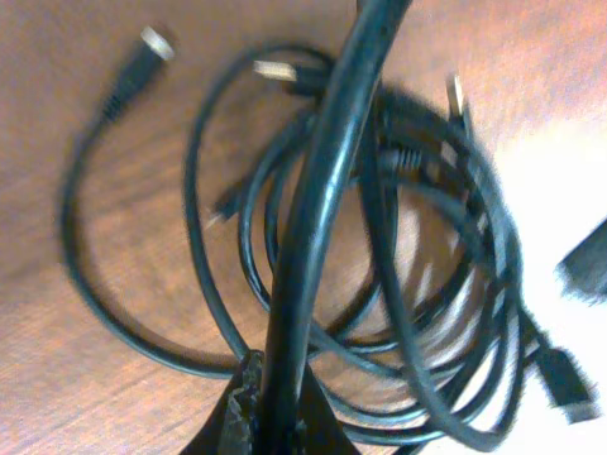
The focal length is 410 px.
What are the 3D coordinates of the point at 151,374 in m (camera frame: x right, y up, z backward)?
(-0.068, -0.066, -0.179)

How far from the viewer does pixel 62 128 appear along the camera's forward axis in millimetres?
181

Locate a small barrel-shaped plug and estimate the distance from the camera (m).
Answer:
(152, 46), 0.190 m

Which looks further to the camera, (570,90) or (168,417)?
(570,90)

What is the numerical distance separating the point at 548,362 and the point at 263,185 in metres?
0.159

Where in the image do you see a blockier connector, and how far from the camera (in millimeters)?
(562, 378), 199 millimeters

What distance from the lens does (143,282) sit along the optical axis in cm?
18.2

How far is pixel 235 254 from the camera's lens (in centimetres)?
18.9

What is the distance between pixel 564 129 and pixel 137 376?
0.800ft

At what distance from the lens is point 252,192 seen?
0.603 feet

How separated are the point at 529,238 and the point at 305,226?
188 millimetres

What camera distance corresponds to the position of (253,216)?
19.1cm

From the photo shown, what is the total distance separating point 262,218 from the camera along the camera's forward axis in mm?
192

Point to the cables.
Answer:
(319, 216)

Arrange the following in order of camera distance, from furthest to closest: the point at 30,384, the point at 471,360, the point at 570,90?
the point at 570,90, the point at 471,360, the point at 30,384

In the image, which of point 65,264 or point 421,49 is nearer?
point 65,264

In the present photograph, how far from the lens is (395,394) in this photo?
0.639 ft

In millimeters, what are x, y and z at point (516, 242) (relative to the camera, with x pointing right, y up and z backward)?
(101, -7, -201)

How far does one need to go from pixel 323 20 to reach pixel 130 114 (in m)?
0.104

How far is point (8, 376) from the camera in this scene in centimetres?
17.0
